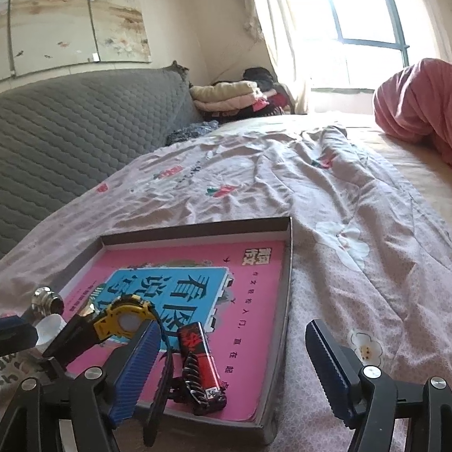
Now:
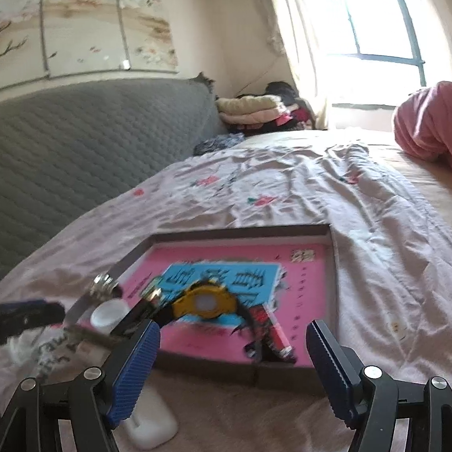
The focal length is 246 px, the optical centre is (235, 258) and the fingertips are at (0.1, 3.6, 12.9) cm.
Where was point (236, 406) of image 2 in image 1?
[156, 449]
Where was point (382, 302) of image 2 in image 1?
[350, 319]
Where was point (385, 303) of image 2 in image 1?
[354, 320]
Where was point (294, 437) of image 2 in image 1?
out of view
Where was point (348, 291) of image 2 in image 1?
[307, 304]
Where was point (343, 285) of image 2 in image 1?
[301, 295]
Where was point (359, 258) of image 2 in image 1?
[324, 259]
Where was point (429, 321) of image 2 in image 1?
[412, 344]
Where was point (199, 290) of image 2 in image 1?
[121, 308]
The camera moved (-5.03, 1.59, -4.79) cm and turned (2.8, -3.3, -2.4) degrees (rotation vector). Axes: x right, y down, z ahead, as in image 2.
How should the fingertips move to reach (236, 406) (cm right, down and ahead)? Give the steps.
Same point in image 1: (156, 449)
Lens distortion: too large to triangulate
Depth by eye ≈ 17.0 cm
Right of the camera ≈ 0.1 cm
Down from the camera ≈ 11.7 cm
Offset = (right, down, depth) − fingertips = (0.1, 11.7, 17.0) − (0.1, 3.6, 12.9) = (0.0, 8.1, 4.1) cm
Is that point where the fingertips would close? no
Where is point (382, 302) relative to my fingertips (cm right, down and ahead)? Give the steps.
Same point in image 1: (350, 319)
Lens distortion: large, but it has little effect on this depth
With the camera's turn undone = (350, 319) rotated by (-2.8, 3.3, 2.4) degrees = (366, 339)
Shift in y = 339 − 302 = 37 px
Pixels from centre = 339 − 258 = 81 px
Depth = (focal length × move down − pixels from centre × move ahead) / shift = (246 × 1.59 − 81 × (-4.79)) / 37 = (391.14 − (-387.99)) / 37 = 779.13 / 37 = 21.1 cm
Right of the camera ≈ 14.7 cm
Down from the camera ≈ 4.3 cm
Offset = (right, down, depth) − fingertips = (14.7, 4.3, 21.1) − (0.1, 3.6, 12.9) = (14.6, 0.7, 8.2) cm
Is that point where the fingertips would close? no
